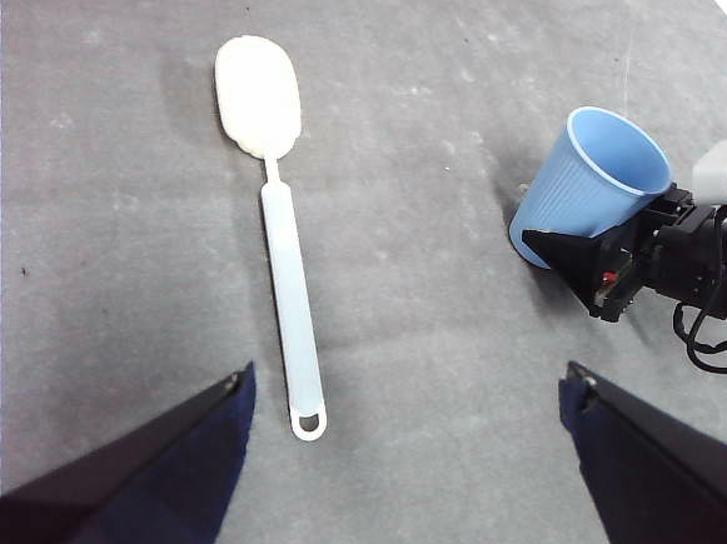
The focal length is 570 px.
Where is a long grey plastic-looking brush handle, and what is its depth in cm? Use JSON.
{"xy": [304, 385], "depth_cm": 31.5}
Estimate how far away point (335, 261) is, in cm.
38.3
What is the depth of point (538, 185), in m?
0.426
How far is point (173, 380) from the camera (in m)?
0.302
